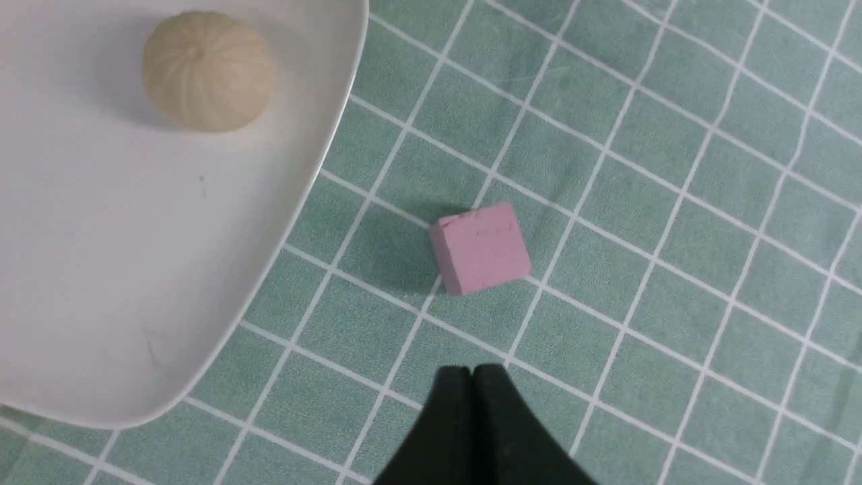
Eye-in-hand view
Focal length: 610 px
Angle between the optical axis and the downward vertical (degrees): 10
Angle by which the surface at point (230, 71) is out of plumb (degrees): 58
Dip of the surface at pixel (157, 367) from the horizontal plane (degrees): 29
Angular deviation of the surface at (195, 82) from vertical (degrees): 66
